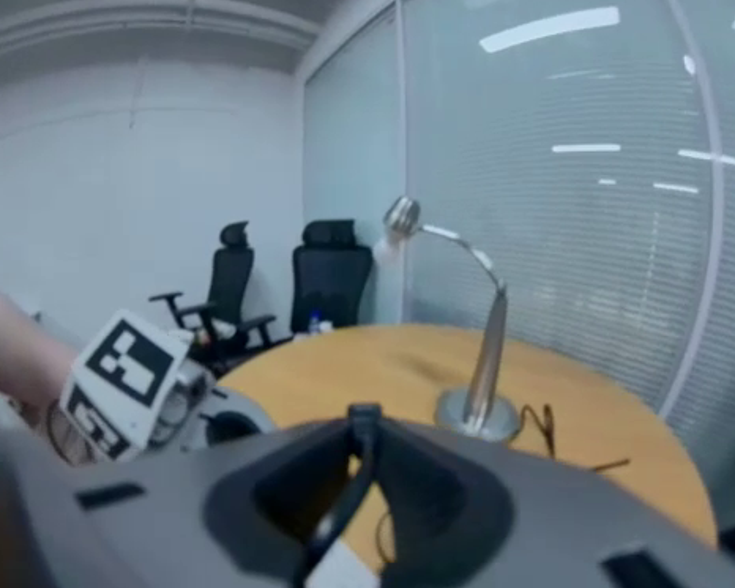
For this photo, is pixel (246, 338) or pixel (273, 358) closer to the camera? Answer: pixel (273, 358)
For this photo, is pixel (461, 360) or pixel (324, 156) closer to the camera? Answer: pixel (461, 360)
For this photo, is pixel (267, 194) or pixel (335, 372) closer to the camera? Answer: pixel (335, 372)
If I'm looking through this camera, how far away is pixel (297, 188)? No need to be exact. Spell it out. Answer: six feet
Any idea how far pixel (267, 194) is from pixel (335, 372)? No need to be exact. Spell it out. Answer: six feet
